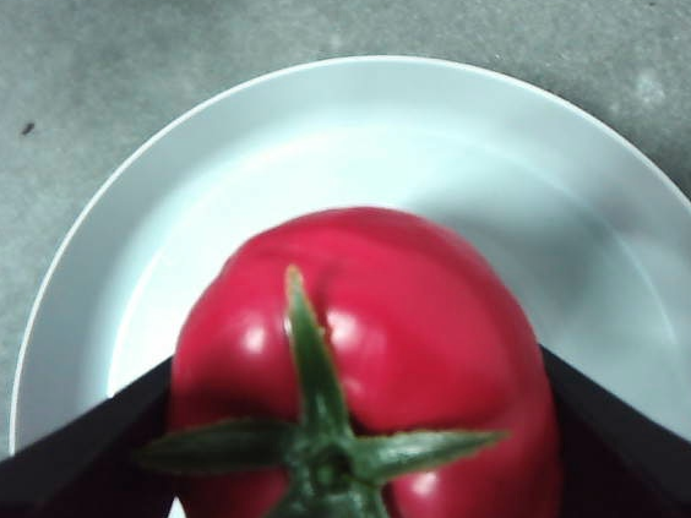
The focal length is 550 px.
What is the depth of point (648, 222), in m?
0.134
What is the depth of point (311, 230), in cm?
8.9
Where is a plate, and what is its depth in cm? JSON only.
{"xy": [624, 282], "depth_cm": 13.9}
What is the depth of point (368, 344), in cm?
7.7
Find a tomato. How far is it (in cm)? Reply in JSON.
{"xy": [434, 349], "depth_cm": 7.8}
